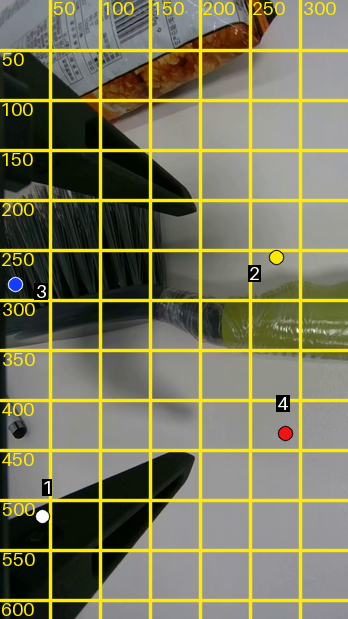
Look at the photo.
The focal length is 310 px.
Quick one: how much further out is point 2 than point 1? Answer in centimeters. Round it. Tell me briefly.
Approximately 6 cm.
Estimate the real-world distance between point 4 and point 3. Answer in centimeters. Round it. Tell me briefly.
Estimated: 15 cm.
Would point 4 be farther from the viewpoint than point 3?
No.
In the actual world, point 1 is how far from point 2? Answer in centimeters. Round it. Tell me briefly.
Somewhere around 13 cm.
